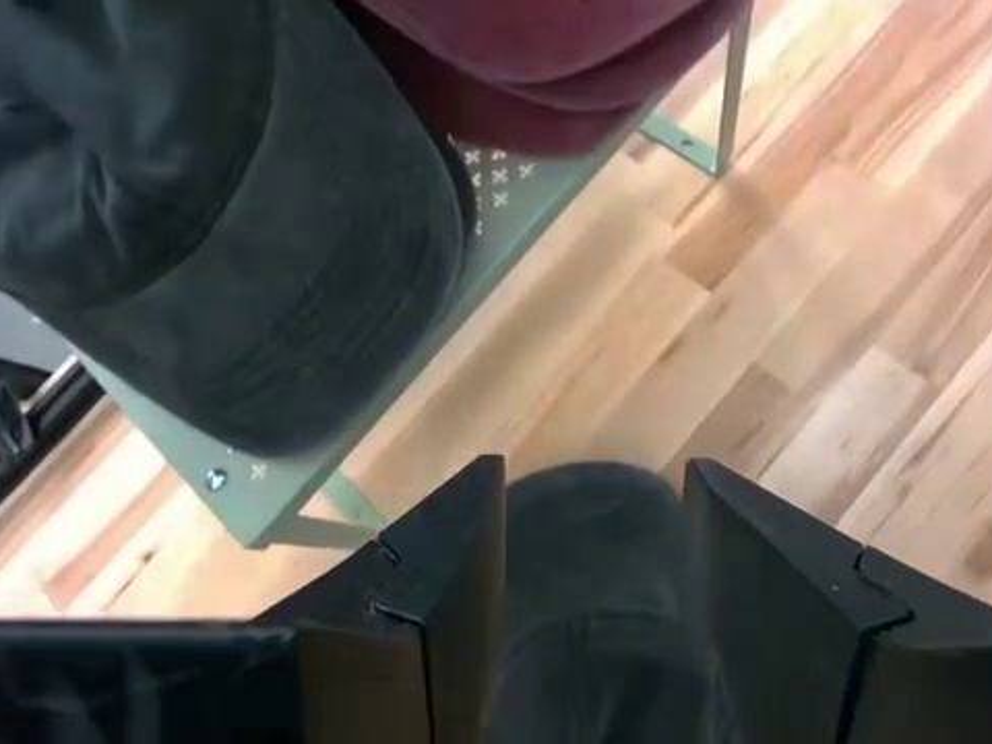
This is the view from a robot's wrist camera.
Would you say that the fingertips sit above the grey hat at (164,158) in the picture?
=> No.
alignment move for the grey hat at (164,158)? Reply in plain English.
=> Along its own axes, the gripper should go toward the grey hat at (164,158) by 11.5 cm to the left and 5.0 cm up.
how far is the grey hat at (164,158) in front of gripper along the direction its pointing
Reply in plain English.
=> Projected onto the approach axis, the distance from the fingertips to the grey hat at (164,158) comes to 10.4 cm.
